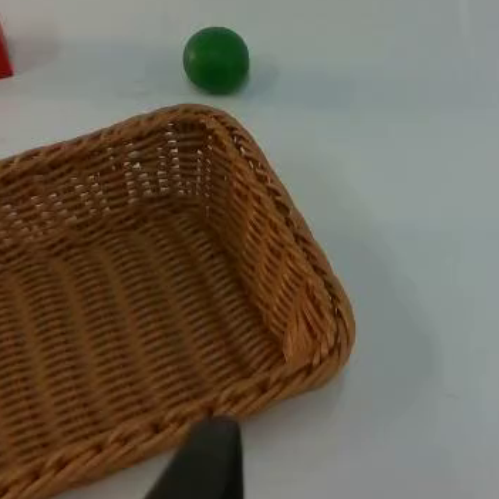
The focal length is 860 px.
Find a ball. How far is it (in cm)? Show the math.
Pixel: (213, 60)
Opposite edges: (182, 61), (249, 61)
Apparent span = 249 - 182 = 67 px
Physical span ≈ 4.5 cm
Depth = focal length × physical span / apparent span = 860 × 4.5 / 67 = 57.8 cm
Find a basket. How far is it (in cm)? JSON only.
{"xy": [296, 246], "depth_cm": 42.0}
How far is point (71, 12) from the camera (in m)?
0.663
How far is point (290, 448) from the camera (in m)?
0.422
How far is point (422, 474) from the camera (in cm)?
41.1
